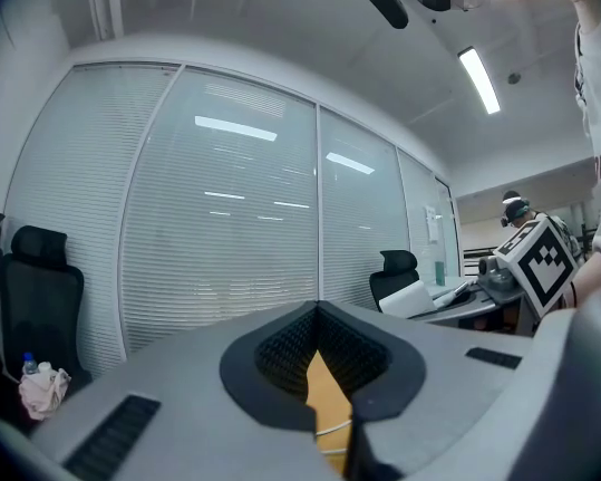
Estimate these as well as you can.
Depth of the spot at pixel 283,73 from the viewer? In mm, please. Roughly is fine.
1026 millimeters
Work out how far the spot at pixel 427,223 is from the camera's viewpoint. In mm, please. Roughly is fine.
1724 millimeters
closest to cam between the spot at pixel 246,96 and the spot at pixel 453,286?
The spot at pixel 246,96
